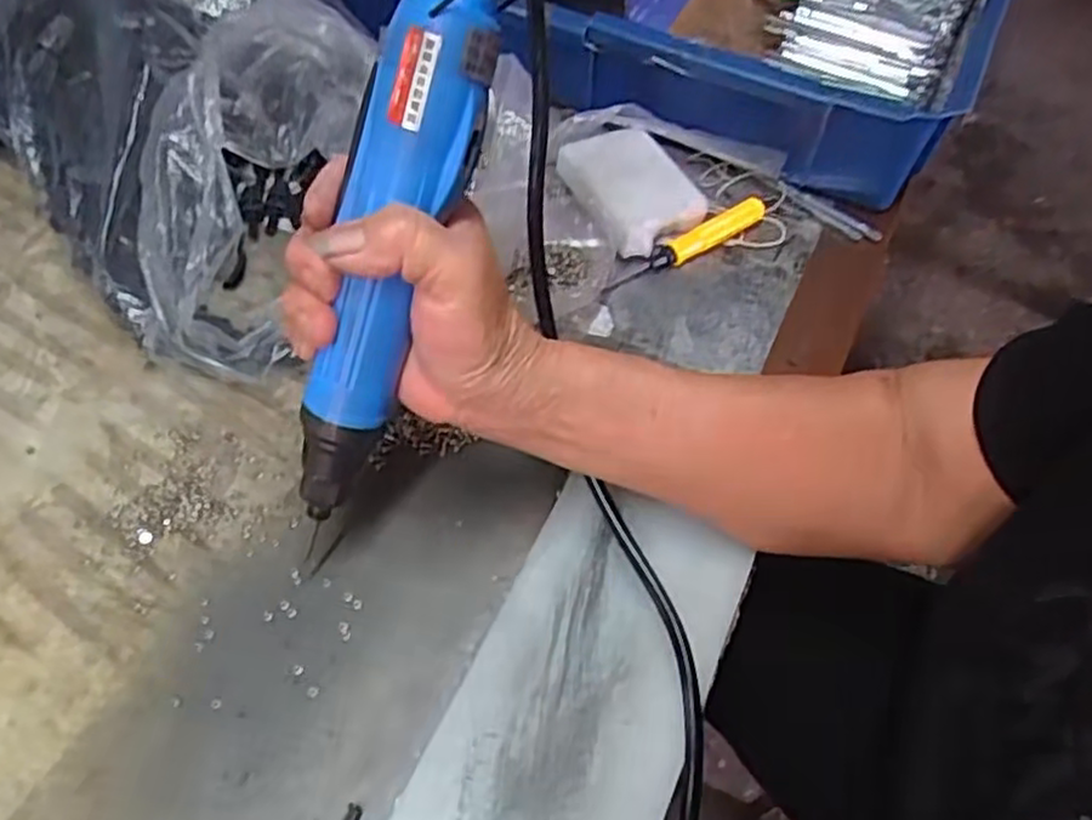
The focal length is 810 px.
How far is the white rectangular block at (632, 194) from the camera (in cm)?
49.0
